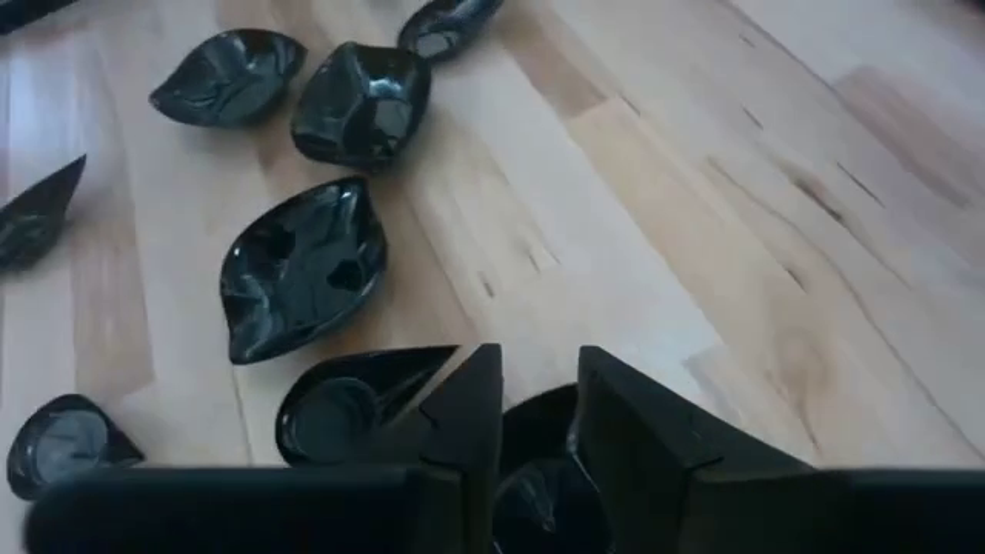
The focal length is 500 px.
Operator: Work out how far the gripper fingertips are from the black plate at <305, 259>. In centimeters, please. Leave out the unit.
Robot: 17.8
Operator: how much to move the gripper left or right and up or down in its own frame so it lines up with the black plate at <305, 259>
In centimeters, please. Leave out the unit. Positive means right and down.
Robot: (-10.5, 2.4)
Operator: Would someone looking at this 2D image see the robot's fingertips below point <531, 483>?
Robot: no
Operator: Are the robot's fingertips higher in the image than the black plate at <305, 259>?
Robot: no
